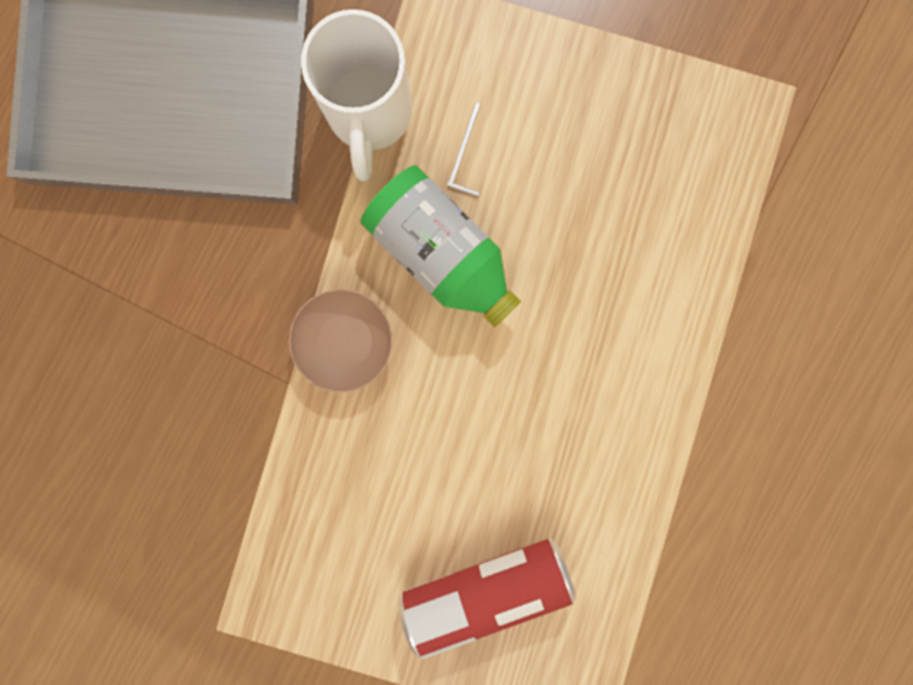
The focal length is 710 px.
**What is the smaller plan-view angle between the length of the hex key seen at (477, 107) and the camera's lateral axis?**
Roughly 71 deg

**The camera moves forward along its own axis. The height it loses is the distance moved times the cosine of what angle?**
Roughly 1 deg

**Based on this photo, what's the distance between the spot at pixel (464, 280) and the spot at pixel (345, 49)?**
Roughly 20.4 cm

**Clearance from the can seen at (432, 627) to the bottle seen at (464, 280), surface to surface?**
Roughly 17.4 cm

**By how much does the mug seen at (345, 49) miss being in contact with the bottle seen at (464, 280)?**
Roughly 1.7 cm

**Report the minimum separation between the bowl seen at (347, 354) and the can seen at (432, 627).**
Roughly 16.4 cm

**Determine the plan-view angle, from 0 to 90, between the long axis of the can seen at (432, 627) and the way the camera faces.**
Roughly 66 deg

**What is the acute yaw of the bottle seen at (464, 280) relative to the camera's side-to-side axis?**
Roughly 45 deg

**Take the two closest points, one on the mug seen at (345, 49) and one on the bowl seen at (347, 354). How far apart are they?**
Roughly 8.6 cm

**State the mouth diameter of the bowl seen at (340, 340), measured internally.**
Roughly 8.0 cm

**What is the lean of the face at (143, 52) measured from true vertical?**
Roughly 90 deg

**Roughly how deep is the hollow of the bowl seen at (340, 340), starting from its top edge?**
Roughly 2.2 cm

